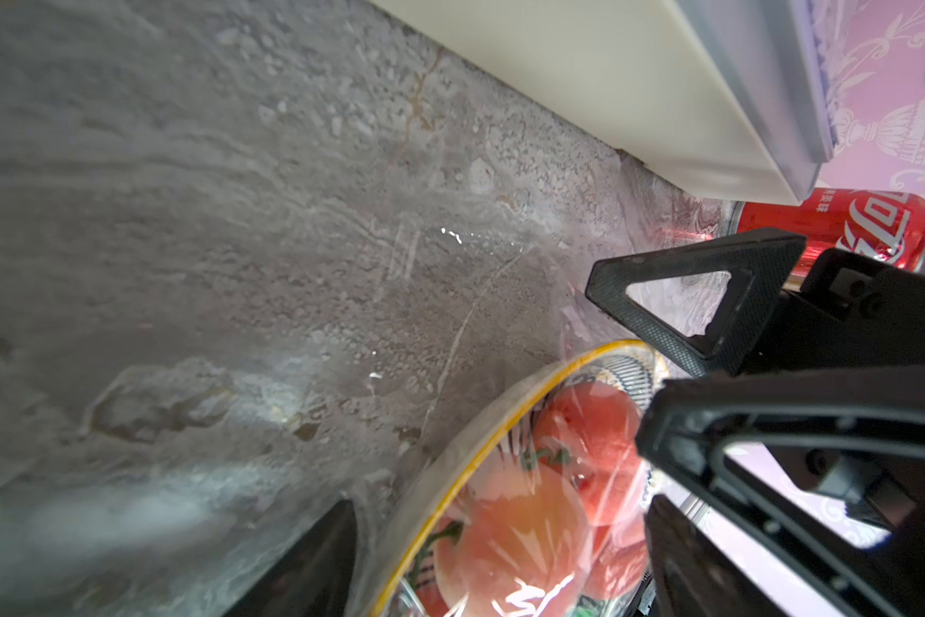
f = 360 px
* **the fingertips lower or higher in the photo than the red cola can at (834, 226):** Lower.
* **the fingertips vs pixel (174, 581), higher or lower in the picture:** Higher.
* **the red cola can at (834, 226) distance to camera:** 25.6cm.
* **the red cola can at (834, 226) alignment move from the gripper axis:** 23.8cm to the right, 2.3cm up.
